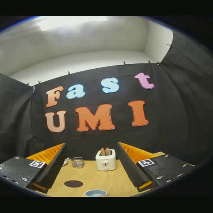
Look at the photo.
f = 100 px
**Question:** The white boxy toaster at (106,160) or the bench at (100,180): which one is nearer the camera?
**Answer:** the bench

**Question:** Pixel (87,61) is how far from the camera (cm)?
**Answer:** roughly 144.1 cm

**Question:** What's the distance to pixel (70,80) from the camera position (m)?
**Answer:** roughly 1.193 m

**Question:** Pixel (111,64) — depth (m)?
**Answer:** roughly 1.388 m

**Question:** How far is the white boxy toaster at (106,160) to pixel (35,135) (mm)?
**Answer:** roughly 1209 mm

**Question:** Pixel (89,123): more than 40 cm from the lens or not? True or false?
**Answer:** true

